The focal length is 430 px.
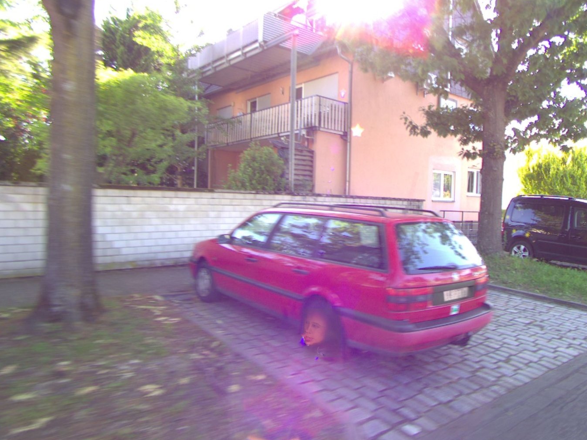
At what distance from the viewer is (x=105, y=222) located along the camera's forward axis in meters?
7.70

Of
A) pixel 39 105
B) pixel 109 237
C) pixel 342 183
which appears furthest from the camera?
pixel 342 183

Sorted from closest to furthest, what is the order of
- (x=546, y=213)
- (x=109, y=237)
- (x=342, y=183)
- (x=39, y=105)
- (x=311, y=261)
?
(x=311, y=261)
(x=109, y=237)
(x=39, y=105)
(x=546, y=213)
(x=342, y=183)

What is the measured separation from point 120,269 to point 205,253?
2.47m

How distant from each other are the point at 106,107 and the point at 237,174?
4854mm

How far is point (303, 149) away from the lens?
47.0 ft

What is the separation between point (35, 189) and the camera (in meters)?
17.5

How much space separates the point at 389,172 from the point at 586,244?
7580mm

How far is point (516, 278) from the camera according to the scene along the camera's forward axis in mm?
8151

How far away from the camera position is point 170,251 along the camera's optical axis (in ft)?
27.6

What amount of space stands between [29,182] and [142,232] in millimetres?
11440

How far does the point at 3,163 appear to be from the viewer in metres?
17.1

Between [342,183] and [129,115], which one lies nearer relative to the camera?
[129,115]

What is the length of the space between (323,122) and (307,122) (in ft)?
1.87

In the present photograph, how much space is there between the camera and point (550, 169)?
20.6 meters

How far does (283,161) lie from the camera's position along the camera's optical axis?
13922 millimetres

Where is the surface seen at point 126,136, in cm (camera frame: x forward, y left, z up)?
(852, 317, 154)

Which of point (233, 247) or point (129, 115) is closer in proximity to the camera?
point (233, 247)

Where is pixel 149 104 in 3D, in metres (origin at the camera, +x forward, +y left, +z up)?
(7.73, 2.50, 1.94)

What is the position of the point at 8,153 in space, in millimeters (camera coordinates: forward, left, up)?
(17100, 10730, 2427)

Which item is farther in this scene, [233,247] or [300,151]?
[300,151]

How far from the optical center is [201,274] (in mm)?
6389

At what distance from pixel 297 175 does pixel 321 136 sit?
157cm
